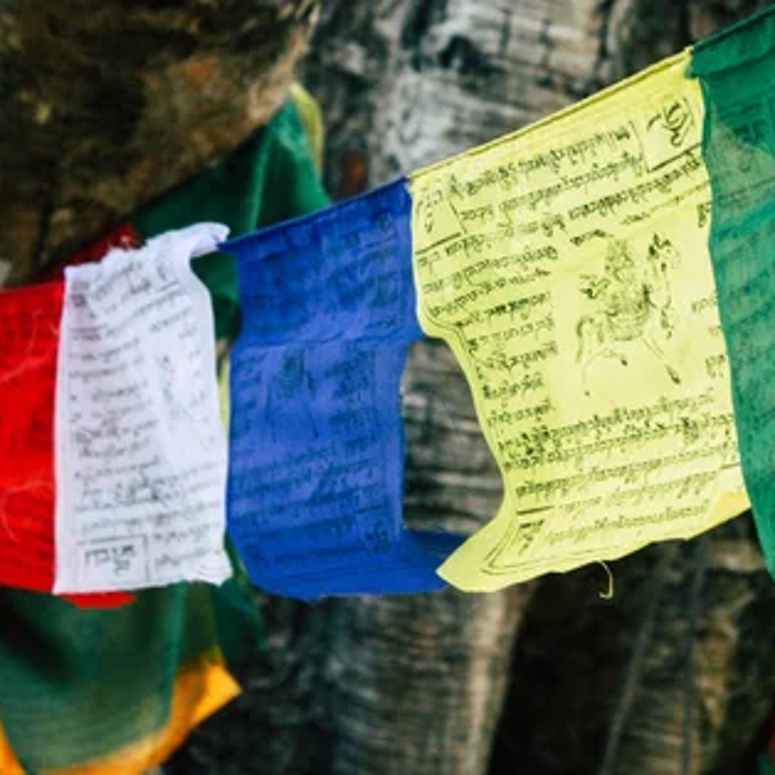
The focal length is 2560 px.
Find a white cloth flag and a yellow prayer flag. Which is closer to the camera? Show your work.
White cloth flag: pixel (139, 420), depth: about 163.0 cm
Yellow prayer flag: pixel (583, 327), depth: about 130.9 cm
Comparison: 130.9 < 163.0
Closer: yellow prayer flag
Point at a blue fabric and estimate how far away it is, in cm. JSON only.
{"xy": [329, 403], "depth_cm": 148.6}
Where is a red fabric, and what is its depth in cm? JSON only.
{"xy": [18, 438], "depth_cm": 175.9}
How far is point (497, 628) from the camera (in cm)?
209.6
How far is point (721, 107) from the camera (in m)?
1.24
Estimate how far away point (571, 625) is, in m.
2.24
